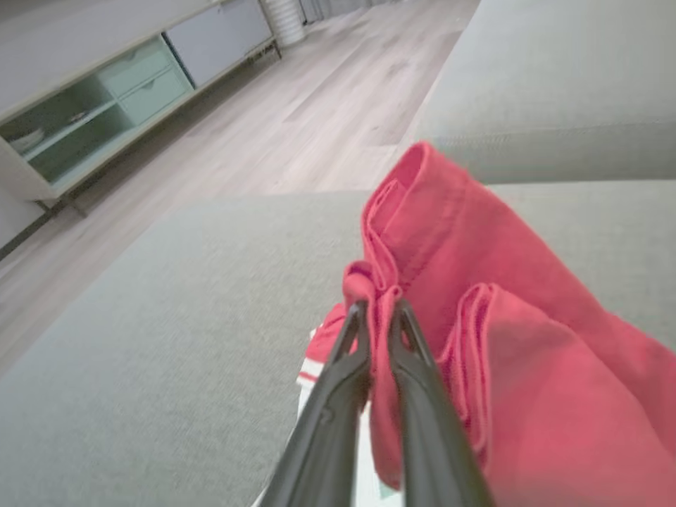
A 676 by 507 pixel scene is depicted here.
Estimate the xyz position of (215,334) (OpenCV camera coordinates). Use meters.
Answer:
(-0.105, 0.070, 0.306)

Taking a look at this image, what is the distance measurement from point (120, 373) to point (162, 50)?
2286 mm

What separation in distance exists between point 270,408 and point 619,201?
312 mm

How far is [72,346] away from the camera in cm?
38.7

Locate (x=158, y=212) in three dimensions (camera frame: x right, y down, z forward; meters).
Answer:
(-0.753, -0.170, 1.556)

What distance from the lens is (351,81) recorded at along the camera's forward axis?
6.363 feet

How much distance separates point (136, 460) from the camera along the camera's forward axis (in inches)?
9.72

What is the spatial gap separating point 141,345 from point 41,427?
109 mm

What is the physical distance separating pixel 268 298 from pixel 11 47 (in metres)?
2.280

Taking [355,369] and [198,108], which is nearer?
[355,369]

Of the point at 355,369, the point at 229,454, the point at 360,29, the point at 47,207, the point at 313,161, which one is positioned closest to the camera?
the point at 355,369

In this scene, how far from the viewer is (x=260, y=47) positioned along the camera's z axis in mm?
2719

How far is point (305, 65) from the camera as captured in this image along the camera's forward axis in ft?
8.295

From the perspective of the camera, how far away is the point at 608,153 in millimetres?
405

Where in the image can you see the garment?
(488, 339)

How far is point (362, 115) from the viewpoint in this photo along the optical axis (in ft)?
5.110

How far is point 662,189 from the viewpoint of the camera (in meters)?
0.258

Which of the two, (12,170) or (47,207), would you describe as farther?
(47,207)
